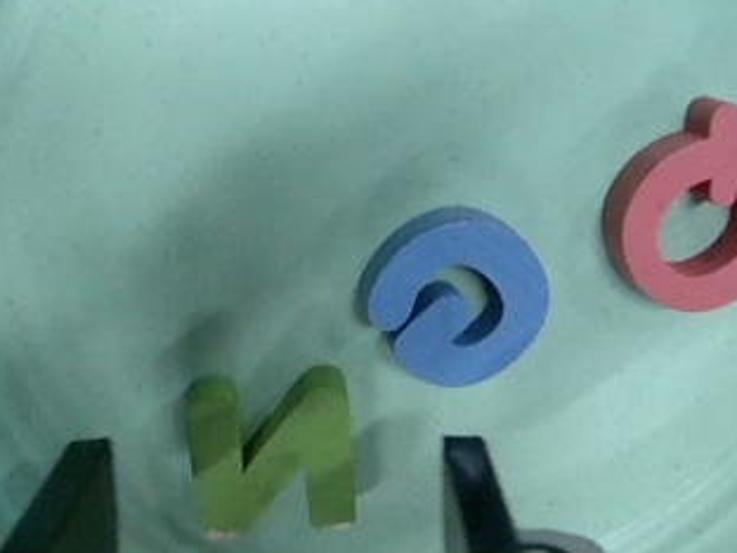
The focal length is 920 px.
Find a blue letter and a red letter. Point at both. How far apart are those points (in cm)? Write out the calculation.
Blue letter: at (452, 294), depth ≈ 16.1 cm
Red letter: at (700, 218), depth ≈ 16.8 cm
Difference across the image ≈ 4.8 cm
Depth difference = 16.8 - 16.1 = 0.7 cm
Distance = sqrt(difference across the image^2 + depth difference^2) = sqrt(4.8^2 + 0.7^2) = 4.9 cm
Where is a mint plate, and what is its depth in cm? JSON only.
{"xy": [46, 46], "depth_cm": 14.9}
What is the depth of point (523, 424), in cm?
17.6
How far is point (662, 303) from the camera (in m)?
0.17
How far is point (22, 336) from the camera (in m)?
0.16
